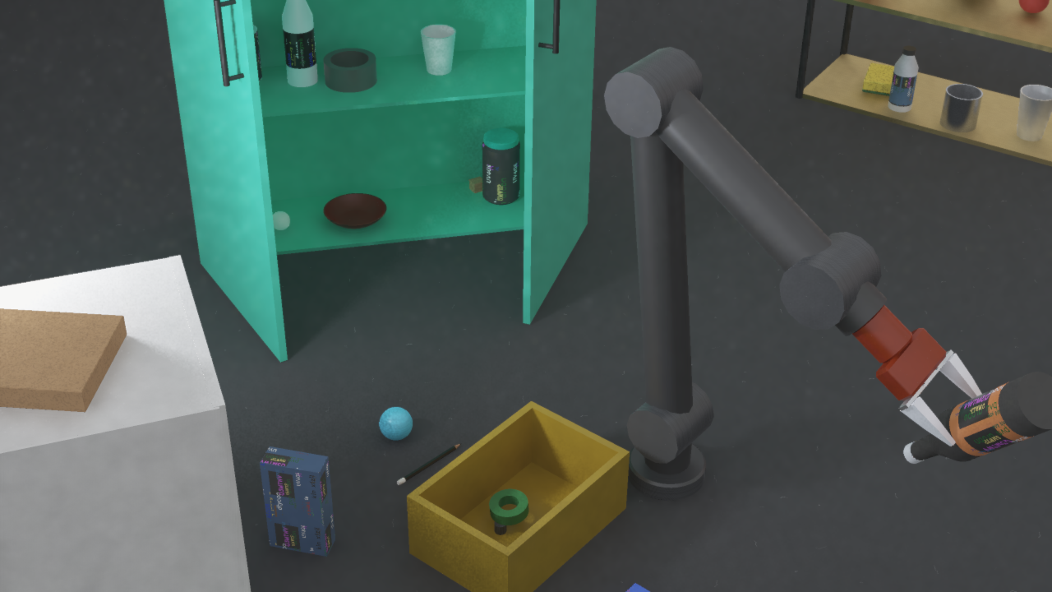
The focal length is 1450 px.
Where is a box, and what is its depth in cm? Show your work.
Location: (297, 501)
Edges: (265, 504), (331, 498)
Apparent span = √((331 − 265)² + (504 − 498)²) = 66 px
Real span ≈ 10.5 cm
Distance from the camera = focal length × real span ÷ apparent span = 1450 × 10.5 ÷ 66 = 230.7 cm
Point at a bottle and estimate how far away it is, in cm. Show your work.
Location: (991, 421)
Edges: (971, 399), (991, 452)
Apparent span = √((991 − 971)² + (452 − 399)²) = 57 px
Real span ≈ 7.4 cm
Distance from the camera = focal length × real span ÷ apparent span = 1450 × 7.4 ÷ 57 = 188.2 cm
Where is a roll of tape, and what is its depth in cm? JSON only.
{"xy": [512, 514], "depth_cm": 228.5}
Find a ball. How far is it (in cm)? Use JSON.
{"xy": [395, 423], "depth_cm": 245.8}
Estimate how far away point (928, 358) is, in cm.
197.9
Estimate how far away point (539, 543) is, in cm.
216.3
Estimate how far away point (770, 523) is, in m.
2.333
